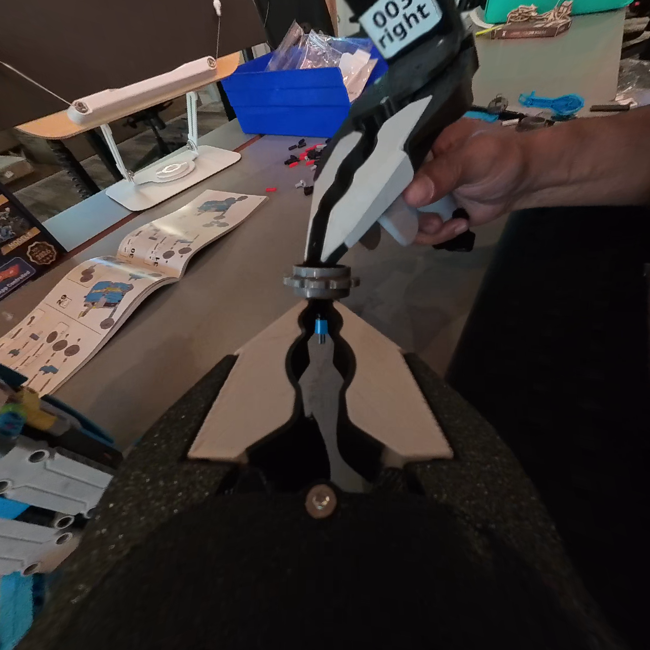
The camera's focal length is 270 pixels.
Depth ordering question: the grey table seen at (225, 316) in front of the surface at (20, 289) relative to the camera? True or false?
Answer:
true
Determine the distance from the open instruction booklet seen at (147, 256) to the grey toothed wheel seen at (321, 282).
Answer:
31.2 centimetres
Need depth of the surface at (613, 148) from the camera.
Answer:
19.3 centimetres
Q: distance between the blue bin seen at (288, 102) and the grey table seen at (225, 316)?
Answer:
46.2 centimetres
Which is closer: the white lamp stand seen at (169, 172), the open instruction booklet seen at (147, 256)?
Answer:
the open instruction booklet
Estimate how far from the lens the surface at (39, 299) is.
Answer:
32.9 centimetres
